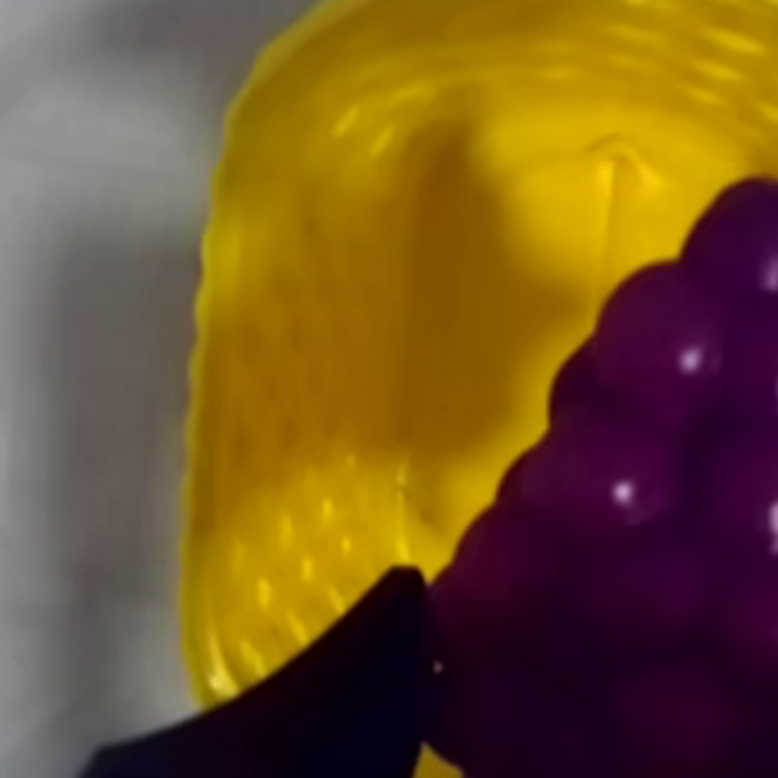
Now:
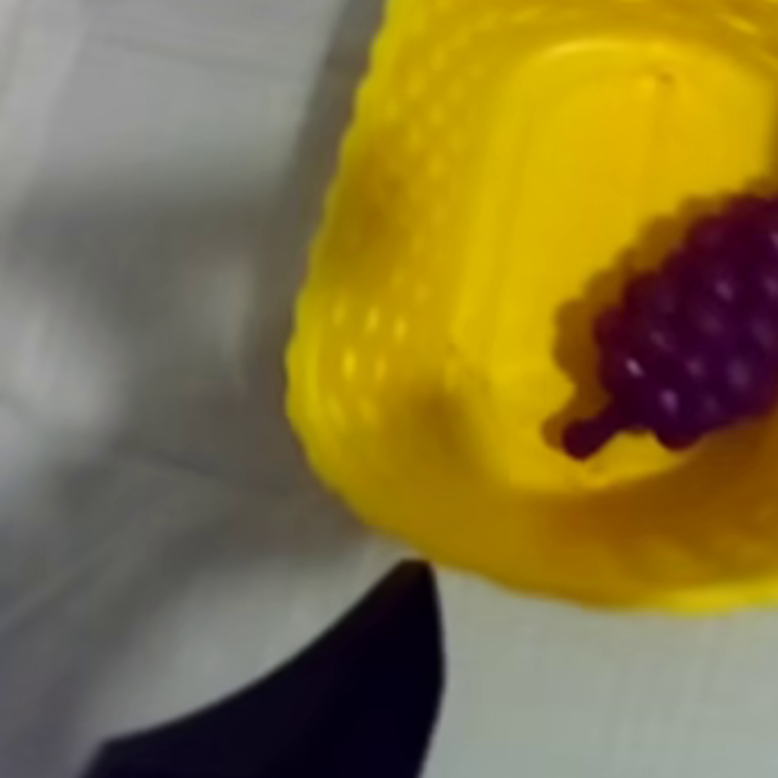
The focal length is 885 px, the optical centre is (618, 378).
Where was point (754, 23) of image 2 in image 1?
[718, 100]
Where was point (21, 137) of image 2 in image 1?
out of view
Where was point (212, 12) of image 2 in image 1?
[104, 106]
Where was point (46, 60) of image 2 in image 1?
out of view
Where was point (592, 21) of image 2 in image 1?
[520, 100]
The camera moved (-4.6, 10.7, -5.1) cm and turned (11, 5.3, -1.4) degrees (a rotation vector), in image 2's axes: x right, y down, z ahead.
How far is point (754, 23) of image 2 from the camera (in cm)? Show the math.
In image 1: (718, 100)
Lens distortion: too large to triangulate
Depth by eye: about 32.8 cm
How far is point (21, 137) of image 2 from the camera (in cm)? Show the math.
In image 1: out of view, so can't triangulate
Depth by eye: about 32.6 cm
